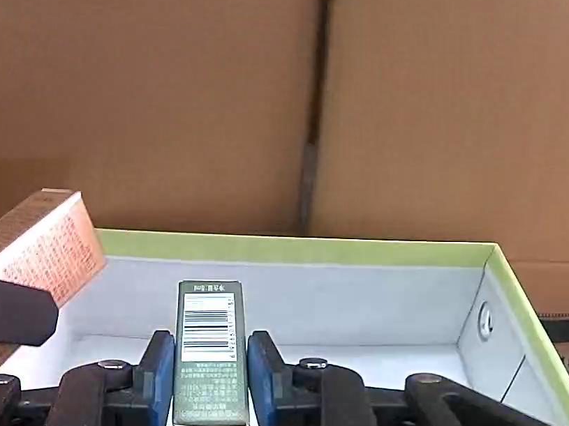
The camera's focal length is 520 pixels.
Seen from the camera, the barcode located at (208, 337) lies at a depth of thirteen centimetres.
